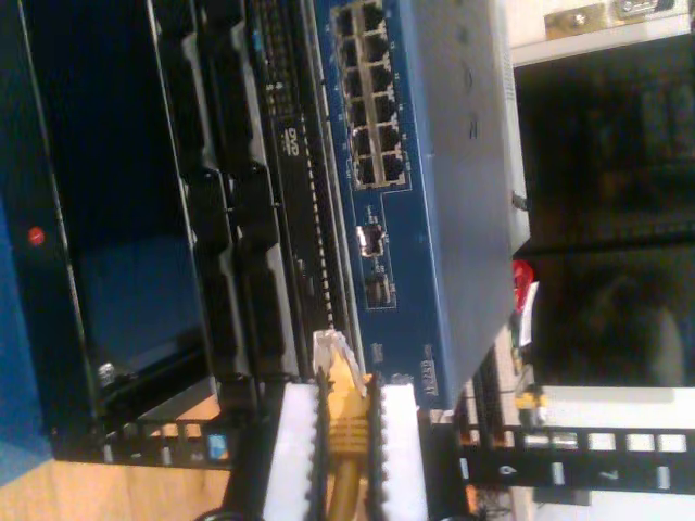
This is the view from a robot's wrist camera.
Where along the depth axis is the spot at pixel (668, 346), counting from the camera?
Around 2.6 meters.
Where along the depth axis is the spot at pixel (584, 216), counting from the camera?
Around 2.5 meters.
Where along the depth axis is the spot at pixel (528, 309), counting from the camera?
Around 2.4 meters.
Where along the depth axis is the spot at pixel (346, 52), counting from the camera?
Around 0.3 meters.
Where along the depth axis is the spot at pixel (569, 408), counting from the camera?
Around 2.8 meters.
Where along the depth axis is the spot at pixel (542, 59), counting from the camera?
Around 2.4 meters.
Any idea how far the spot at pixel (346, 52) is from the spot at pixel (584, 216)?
Around 2.4 meters.
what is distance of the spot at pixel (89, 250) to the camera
Around 0.4 meters.
